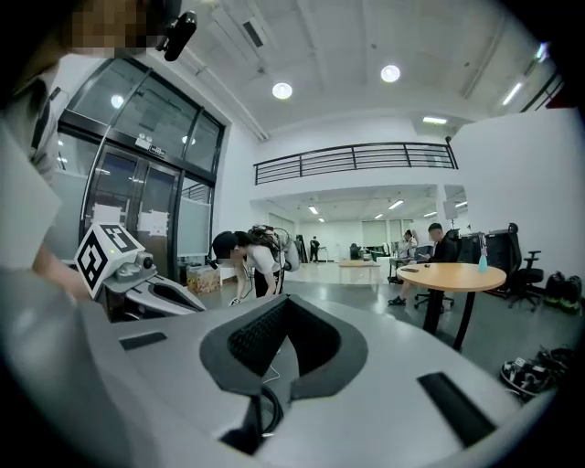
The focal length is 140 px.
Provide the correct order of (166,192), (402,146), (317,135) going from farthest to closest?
(317,135) > (402,146) > (166,192)

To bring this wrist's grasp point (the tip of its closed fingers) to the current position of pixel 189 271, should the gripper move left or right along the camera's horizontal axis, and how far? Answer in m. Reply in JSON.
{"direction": "left", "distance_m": 2.026}

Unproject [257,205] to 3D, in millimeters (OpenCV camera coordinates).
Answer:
(-1113, -812, 4807)

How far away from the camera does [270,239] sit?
1175mm

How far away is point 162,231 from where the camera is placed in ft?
6.966

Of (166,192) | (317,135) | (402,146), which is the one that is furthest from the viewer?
(317,135)

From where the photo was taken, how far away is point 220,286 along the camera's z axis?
9.729ft

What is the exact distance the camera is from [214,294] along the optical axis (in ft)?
7.971

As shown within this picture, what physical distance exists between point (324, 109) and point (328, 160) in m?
1.844

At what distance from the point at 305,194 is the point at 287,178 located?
29.54 inches

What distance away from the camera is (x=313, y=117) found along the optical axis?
391.6 centimetres

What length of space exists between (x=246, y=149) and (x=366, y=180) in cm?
382.5

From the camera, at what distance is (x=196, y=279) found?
233.8 cm

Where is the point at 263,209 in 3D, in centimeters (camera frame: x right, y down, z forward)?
(-95.4, -69.9, 520.5)

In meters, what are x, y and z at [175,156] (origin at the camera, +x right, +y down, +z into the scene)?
(-2.379, -1.494, 2.217)

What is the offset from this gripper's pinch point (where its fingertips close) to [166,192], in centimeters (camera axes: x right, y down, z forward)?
(-244.8, -77.1, 210.1)

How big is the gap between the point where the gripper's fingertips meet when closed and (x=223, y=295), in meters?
2.972

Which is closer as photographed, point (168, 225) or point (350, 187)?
point (168, 225)

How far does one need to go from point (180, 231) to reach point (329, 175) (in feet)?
12.837

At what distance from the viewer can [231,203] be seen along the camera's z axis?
362.8 centimetres

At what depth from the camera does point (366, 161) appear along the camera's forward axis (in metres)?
3.332

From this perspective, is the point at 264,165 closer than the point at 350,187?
No

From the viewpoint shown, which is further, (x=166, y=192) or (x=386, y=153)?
(x=386, y=153)

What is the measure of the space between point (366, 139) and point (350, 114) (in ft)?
3.716

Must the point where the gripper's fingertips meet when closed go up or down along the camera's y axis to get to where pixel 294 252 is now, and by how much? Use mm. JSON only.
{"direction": "down", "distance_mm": 214}

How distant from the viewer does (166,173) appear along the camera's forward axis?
7.099 feet

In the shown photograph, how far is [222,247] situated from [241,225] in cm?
325.9
